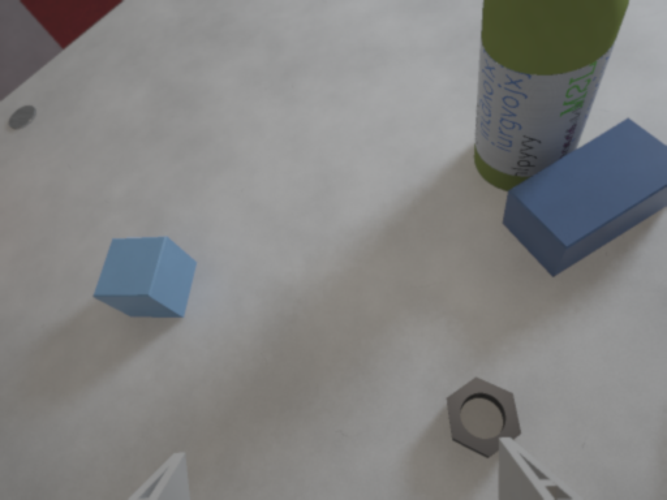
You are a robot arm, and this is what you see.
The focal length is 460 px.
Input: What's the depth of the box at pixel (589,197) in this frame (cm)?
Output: 19.0 cm
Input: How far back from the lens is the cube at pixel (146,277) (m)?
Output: 0.221 m
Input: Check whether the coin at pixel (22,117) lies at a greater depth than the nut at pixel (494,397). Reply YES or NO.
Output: YES
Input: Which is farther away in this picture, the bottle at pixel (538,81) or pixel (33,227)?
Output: pixel (33,227)
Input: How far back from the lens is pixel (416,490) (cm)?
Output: 18.3 cm
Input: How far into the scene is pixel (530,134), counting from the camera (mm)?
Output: 193 mm
